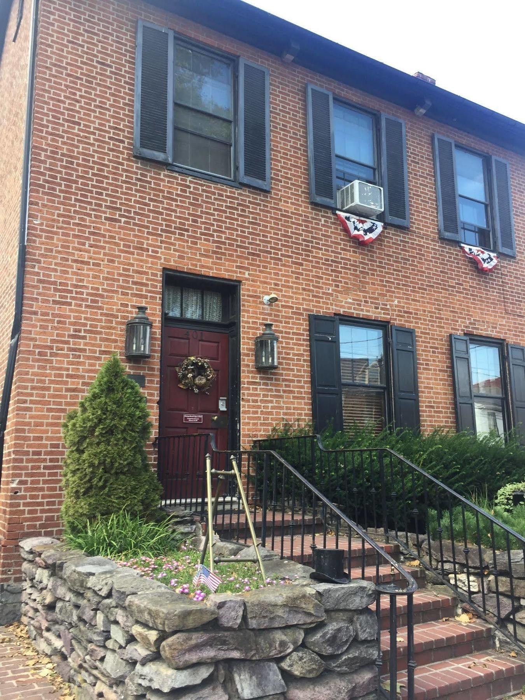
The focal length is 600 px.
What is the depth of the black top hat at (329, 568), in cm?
361.7
